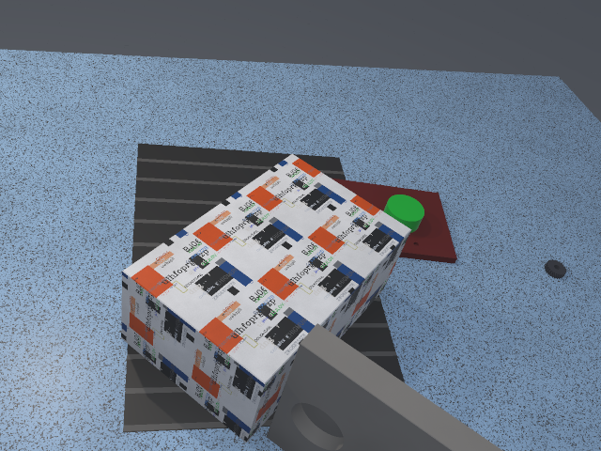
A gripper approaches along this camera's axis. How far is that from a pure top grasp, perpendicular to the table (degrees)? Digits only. 46
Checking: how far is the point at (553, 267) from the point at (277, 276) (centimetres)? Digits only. 40
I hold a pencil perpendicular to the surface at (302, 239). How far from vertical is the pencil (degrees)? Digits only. 0
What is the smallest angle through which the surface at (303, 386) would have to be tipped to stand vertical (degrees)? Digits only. 0
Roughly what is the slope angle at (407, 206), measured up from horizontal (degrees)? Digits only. 0
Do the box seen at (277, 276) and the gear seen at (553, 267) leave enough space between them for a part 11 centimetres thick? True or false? true
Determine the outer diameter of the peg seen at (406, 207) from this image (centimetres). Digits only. 5
